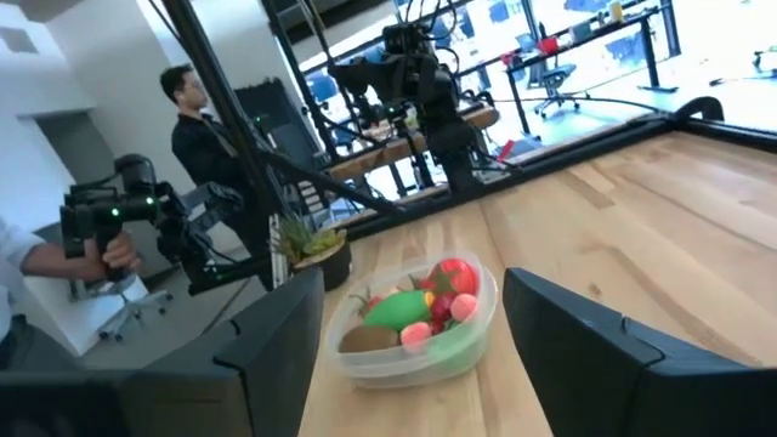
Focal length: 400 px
Question: Can I get the width of the red tomato at (x=454, y=271)? Tell me briefly.
Answer: Around 4.8 cm across.

